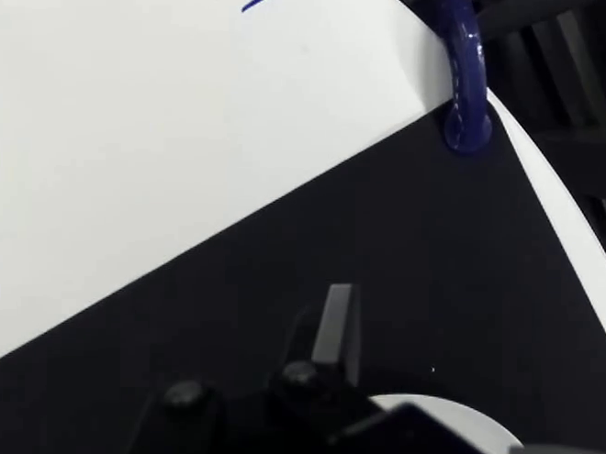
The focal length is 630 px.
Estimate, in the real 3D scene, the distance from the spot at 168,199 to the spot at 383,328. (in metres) 0.153 metres
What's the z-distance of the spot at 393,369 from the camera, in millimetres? Around 405 millimetres.
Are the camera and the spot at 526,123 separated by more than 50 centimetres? Yes.
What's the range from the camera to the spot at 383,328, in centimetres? About 40.0 centimetres from the camera.
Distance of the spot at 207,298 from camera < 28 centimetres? No.
